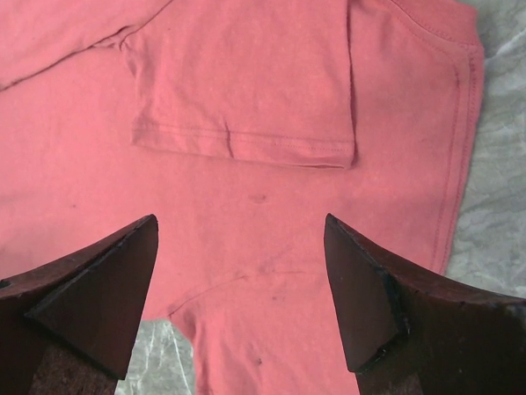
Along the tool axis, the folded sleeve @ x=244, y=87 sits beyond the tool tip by 14.5 cm.
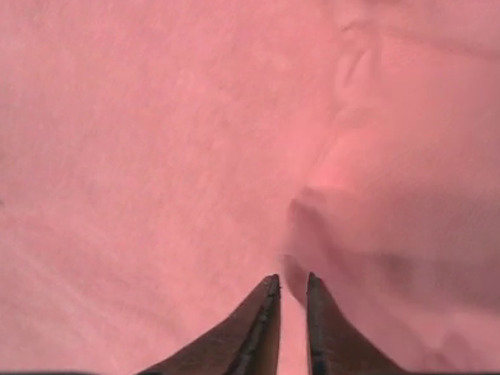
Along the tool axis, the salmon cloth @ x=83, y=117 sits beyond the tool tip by 7.5 cm.
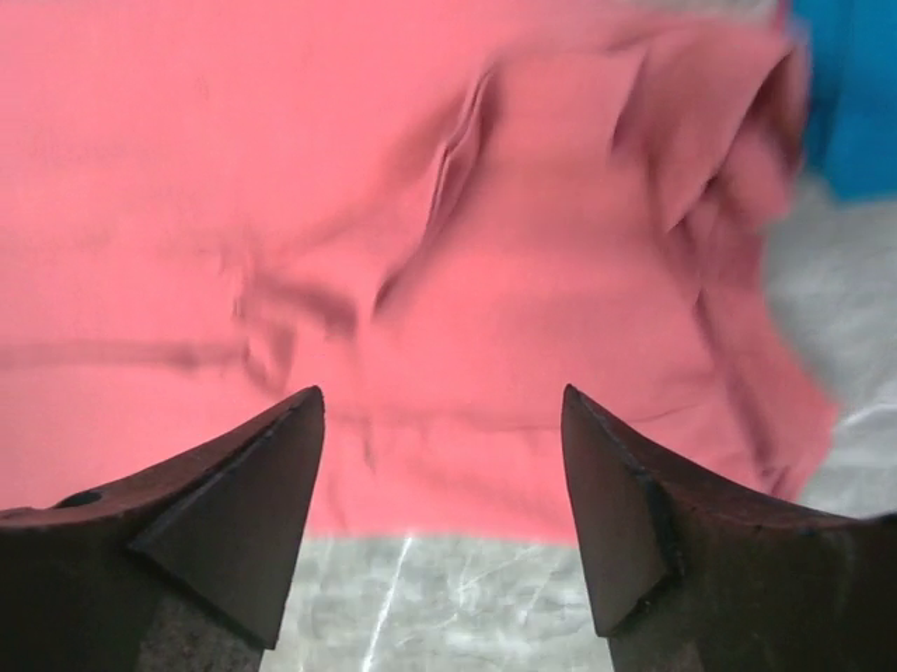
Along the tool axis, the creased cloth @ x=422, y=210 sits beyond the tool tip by 10.8 cm.
